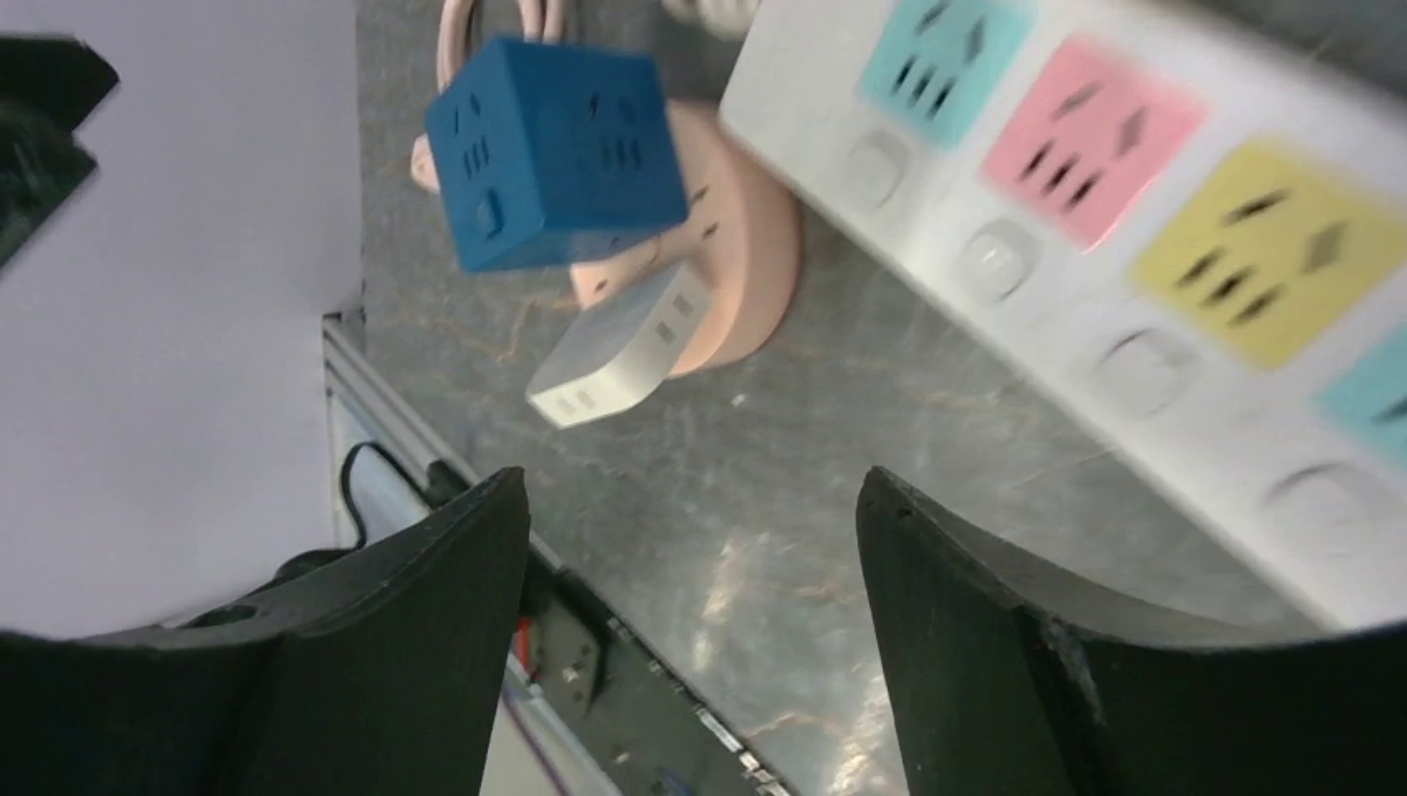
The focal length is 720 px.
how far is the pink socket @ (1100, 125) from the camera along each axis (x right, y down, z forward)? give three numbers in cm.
[8.6, -5.9, 15.3]

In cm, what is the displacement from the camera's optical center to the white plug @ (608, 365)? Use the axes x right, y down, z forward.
[-2.7, -1.0, 21.5]

